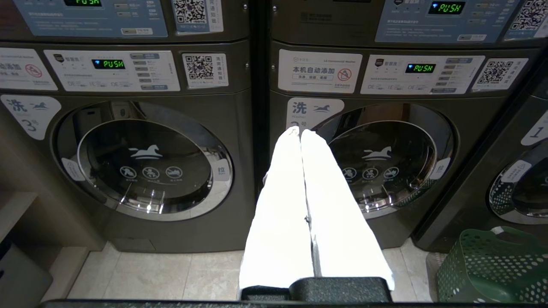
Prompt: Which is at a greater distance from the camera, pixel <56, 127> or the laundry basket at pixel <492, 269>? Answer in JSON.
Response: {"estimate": "laundry basket at pixel <492, 269>"}

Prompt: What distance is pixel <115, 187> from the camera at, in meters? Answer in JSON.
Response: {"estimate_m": 0.975}

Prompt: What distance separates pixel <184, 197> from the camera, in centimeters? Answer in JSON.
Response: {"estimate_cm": 102.3}

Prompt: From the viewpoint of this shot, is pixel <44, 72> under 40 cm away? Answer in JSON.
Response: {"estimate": false}

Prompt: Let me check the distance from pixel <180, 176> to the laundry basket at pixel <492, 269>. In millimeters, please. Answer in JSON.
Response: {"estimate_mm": 1322}

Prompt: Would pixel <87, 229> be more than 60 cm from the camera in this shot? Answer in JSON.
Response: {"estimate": true}

